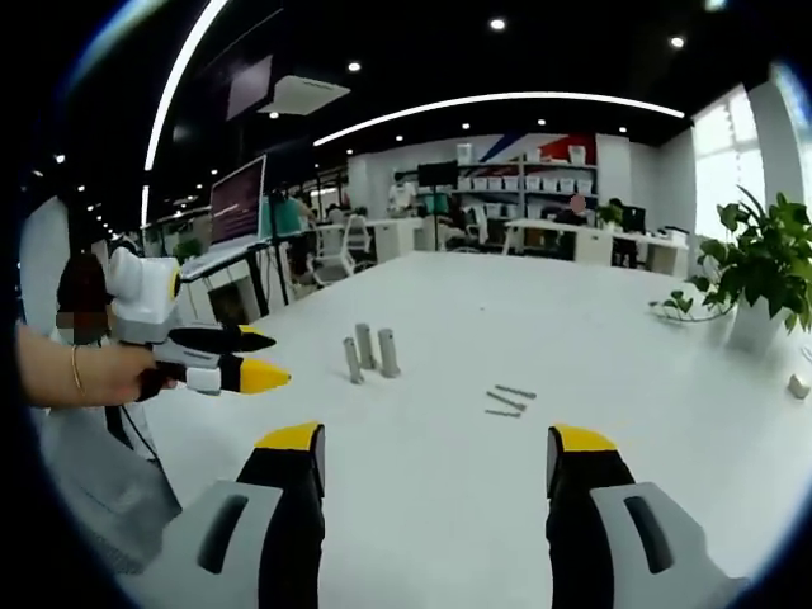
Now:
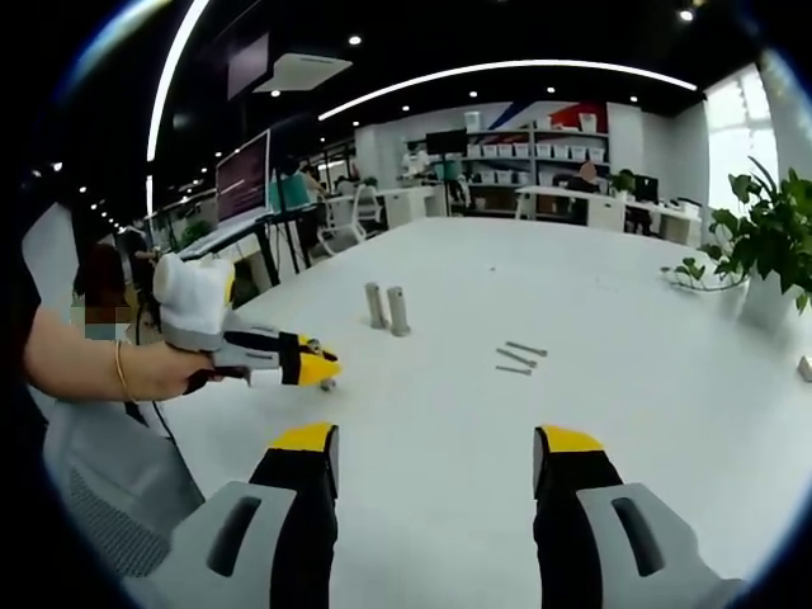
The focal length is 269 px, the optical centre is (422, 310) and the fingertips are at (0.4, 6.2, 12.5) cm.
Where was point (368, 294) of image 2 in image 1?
[358, 335]
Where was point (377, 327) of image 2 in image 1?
[366, 368]
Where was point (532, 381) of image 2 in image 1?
[521, 423]
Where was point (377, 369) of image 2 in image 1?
[366, 412]
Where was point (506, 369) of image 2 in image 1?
[496, 413]
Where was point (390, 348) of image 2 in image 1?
[379, 391]
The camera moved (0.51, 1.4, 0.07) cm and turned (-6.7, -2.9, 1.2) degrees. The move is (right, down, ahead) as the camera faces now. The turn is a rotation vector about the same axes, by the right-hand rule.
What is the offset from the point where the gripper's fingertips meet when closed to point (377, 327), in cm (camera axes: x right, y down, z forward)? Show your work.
Same point in image 1: (366, 368)
Lens distortion: small
Without the rotation = (366, 368) rotated by (6.7, 2.9, -1.2) degrees = (382, 336)
Parallax in y = 336 - 327 = 9 px, too small to triangulate
Depth by eye ≈ 38.2 cm
Right of the camera = (x - centre x) × depth / focal length = (377 - 422) × 38.2 / 269 = -6.4 cm
Down from the camera = (y - centre y) × depth / focal length = (327 - 310) × 38.2 / 269 = 2.4 cm
Offset = (right, down, depth) - fingertips = (-6.4, 2.4, 38.2) - (0.4, 6.2, 12.5) = (-6.8, -3.8, 25.7) cm
Between the fingers? no
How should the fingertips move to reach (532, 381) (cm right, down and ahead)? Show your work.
Same point in image 1: (521, 423)
Lens distortion: too large to triangulate
Depth by eye ≈ 25.8 cm
Right of the camera ≈ 11.4 cm
Down from the camera ≈ 7.4 cm
Offset = (right, down, depth) - fingertips = (11.4, 7.4, 25.8) - (0.4, 6.2, 12.5) = (11.0, 1.2, 13.3) cm
Between the fingers? no
